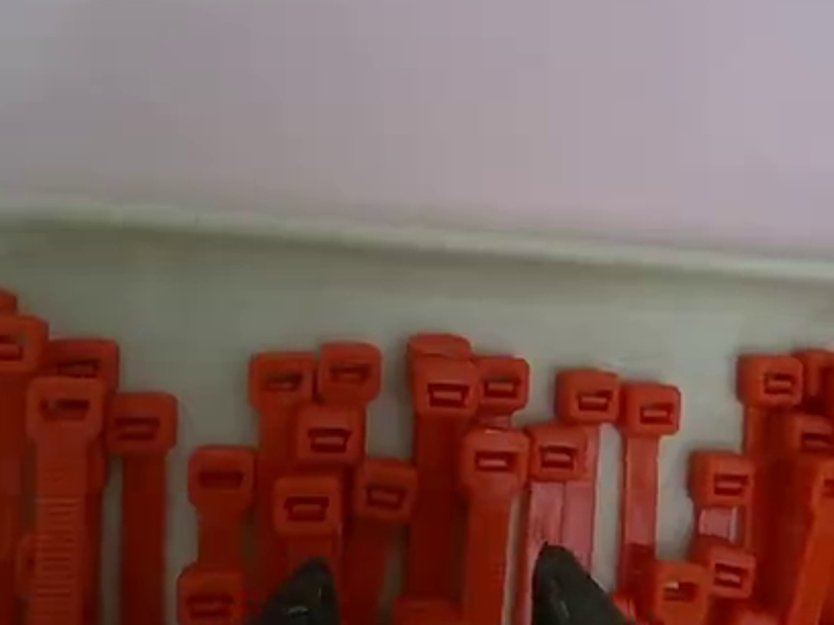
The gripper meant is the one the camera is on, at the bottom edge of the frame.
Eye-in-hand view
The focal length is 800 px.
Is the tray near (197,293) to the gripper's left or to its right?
left
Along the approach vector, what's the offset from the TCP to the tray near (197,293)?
3.8 cm
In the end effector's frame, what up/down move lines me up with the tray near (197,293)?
up 2.2 cm
